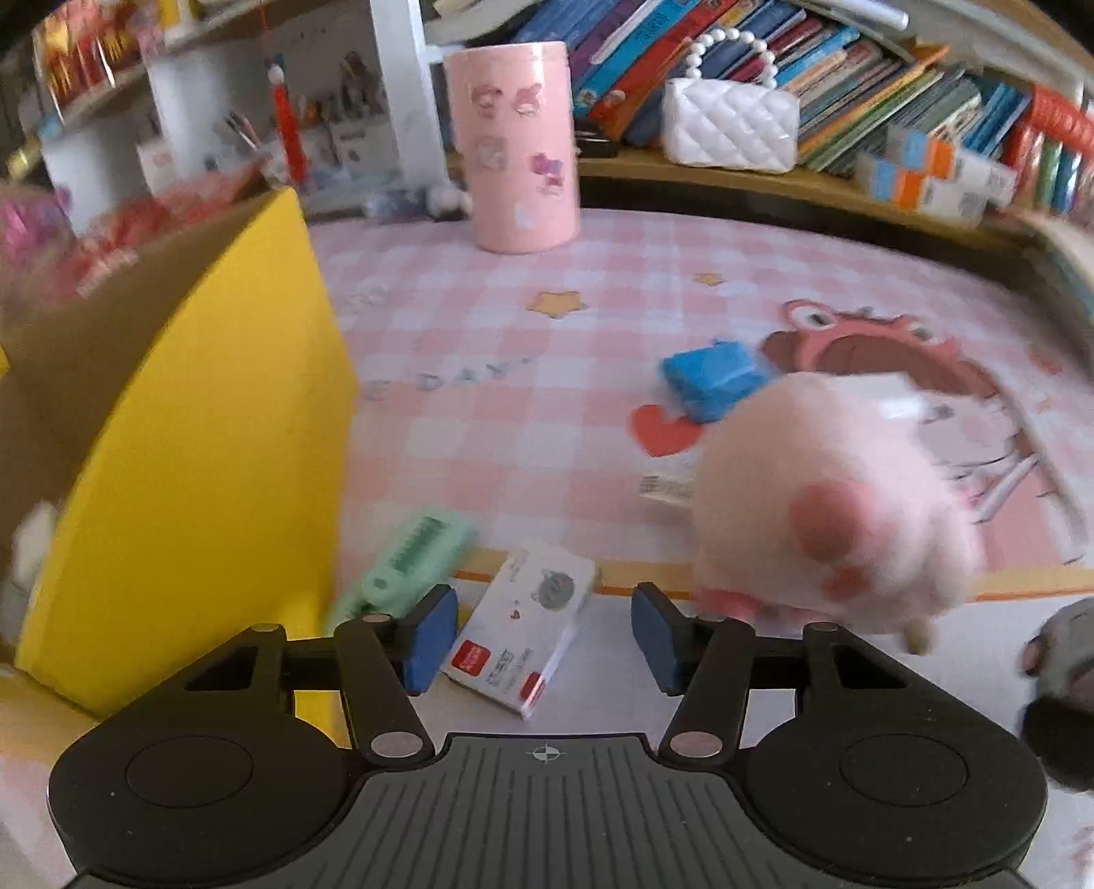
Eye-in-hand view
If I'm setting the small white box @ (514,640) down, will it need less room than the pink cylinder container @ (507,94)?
Yes
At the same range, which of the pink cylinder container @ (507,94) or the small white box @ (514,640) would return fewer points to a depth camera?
The small white box
